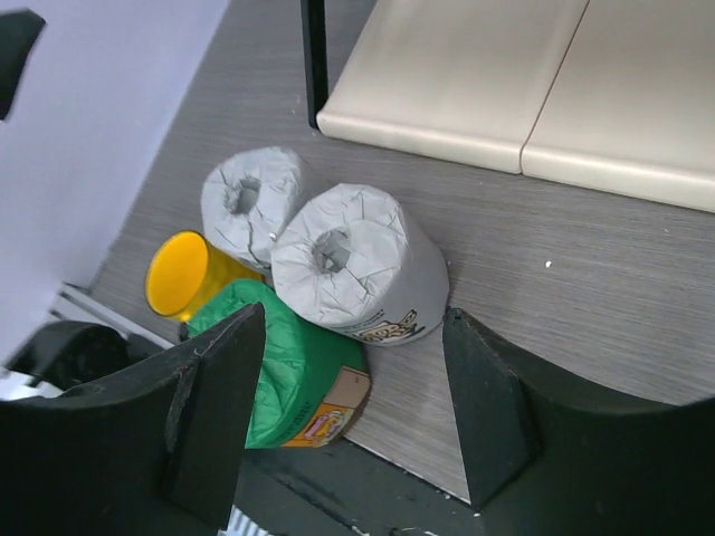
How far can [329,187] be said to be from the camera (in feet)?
1.262

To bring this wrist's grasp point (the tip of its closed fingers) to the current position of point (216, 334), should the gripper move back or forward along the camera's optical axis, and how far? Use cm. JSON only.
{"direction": "back", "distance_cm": 3.5}

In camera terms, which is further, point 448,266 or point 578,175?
point 448,266

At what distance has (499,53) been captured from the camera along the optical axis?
39.0 centimetres

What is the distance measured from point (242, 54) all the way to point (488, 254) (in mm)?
487

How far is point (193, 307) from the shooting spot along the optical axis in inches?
15.73

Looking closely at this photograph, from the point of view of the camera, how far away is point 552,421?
6.6cm

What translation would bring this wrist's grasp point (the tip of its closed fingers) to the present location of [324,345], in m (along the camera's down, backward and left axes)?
(0.038, -0.166, 0.022)

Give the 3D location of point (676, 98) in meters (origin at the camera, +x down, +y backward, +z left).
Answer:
(-0.120, -0.308, -0.226)

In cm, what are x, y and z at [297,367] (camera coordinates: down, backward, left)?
(6.6, -28.9, 4.1)

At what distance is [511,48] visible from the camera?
38.6cm

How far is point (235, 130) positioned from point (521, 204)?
1.294ft

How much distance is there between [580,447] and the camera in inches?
2.28

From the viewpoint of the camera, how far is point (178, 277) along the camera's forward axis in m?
0.428

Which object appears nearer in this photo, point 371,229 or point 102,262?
point 371,229

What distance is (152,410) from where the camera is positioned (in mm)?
71

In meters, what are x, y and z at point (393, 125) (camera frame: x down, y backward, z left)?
(-0.137, -0.420, -0.033)

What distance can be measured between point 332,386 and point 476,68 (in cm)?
30.7

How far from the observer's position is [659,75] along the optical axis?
318mm

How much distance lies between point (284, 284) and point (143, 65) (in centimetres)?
56.3

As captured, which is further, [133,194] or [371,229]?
[133,194]

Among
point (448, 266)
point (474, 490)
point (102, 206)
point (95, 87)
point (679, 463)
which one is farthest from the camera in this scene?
point (102, 206)

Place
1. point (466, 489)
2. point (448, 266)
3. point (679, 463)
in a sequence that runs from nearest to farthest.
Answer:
point (679, 463), point (466, 489), point (448, 266)

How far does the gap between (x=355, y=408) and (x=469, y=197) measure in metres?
0.207

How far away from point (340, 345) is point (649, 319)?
21.9cm

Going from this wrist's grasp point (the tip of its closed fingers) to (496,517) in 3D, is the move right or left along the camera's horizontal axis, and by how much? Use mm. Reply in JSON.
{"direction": "right", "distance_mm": 32}

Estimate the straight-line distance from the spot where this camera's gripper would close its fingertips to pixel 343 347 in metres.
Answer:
0.196
